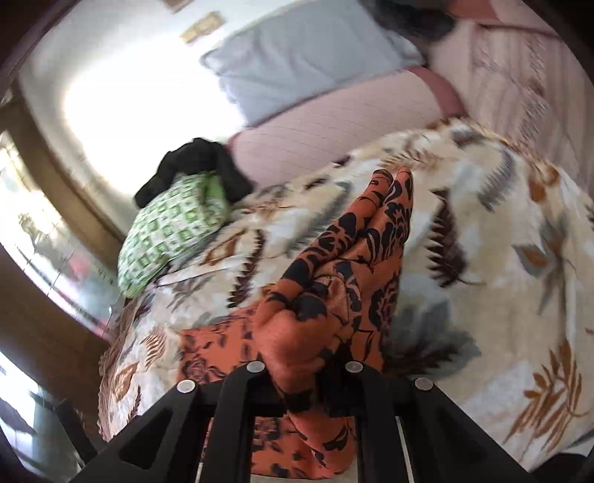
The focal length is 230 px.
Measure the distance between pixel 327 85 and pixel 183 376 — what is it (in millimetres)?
813

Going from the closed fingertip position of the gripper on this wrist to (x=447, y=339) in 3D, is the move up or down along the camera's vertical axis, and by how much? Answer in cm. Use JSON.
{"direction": "down", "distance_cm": 5.2}

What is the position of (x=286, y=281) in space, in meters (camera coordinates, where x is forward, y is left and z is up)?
(0.102, 0.007, -0.009)

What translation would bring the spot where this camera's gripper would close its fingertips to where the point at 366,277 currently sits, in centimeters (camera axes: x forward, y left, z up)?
(-1.2, -3.4, 2.8)

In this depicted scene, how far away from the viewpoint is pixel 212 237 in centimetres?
65.1

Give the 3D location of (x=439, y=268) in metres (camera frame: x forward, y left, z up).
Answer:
(0.272, -0.189, -0.009)

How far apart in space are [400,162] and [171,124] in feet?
2.97

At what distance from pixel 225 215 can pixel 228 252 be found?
15.1 centimetres

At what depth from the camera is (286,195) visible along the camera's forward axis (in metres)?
0.59

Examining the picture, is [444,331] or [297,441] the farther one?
[444,331]

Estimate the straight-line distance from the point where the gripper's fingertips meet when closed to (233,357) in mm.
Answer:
220

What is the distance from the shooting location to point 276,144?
23.14 inches

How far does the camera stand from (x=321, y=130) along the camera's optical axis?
0.55 metres

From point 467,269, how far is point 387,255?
0.21 metres

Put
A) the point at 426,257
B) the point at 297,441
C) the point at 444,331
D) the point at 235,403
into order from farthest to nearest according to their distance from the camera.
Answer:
the point at 426,257 → the point at 444,331 → the point at 297,441 → the point at 235,403

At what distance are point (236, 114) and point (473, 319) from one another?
925mm

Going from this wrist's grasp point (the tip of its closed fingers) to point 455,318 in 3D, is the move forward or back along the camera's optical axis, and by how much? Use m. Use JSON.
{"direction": "forward", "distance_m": 0.090}

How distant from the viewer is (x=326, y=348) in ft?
0.28

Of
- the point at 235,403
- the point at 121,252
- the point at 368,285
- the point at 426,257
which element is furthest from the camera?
the point at 121,252

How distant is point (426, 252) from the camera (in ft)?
0.98

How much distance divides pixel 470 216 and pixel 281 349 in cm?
36.6

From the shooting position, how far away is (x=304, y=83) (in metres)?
0.54

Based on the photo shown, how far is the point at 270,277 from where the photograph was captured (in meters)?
0.42

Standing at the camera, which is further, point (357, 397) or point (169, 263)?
point (169, 263)

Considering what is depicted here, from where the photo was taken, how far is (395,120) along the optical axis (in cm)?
49.1

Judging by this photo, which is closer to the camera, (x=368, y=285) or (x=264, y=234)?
(x=368, y=285)

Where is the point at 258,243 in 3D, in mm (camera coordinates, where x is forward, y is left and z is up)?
(512, 97, 41)
